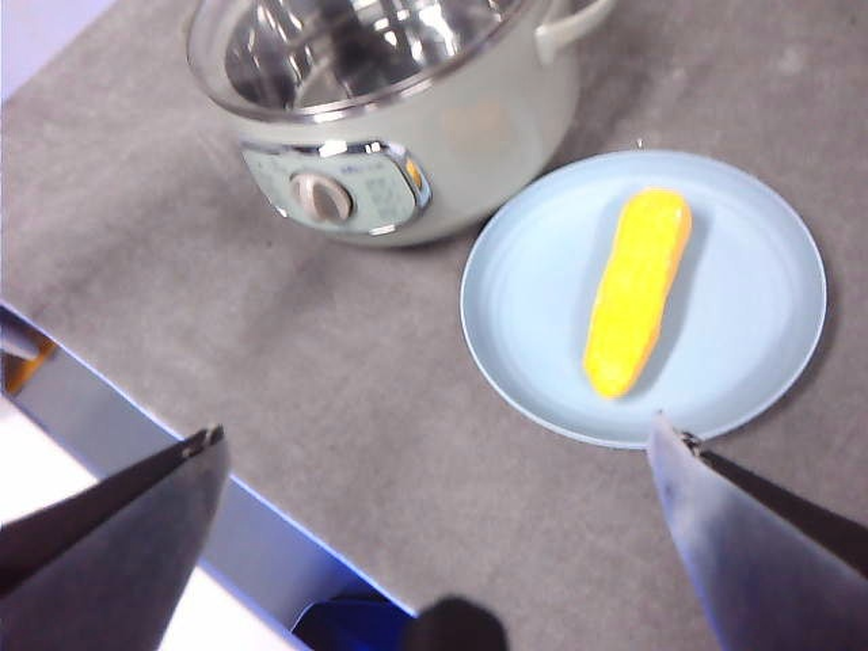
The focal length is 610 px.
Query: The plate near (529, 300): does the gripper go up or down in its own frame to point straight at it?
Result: down
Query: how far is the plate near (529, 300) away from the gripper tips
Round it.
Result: 26 centimeters
